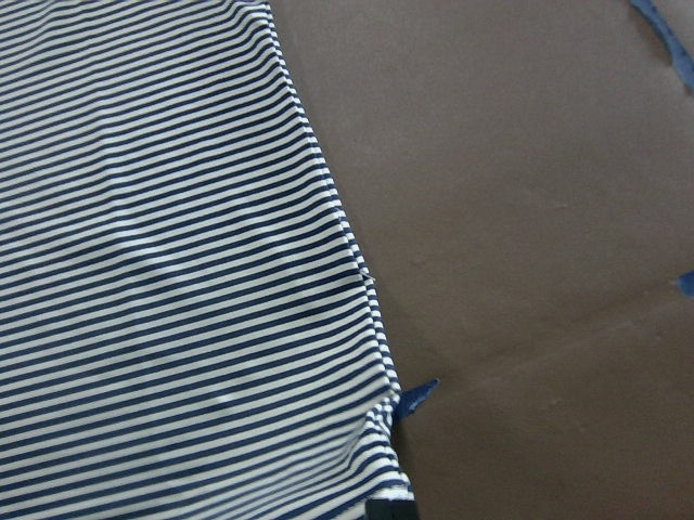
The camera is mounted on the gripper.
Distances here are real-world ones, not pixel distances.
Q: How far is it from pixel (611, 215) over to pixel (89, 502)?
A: 278 mm
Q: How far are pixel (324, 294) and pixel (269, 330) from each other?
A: 32 mm
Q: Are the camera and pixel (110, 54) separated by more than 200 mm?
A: Yes
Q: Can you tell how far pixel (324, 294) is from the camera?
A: 241 mm
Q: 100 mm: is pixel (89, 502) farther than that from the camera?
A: Yes
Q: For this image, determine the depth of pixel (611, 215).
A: 238 mm
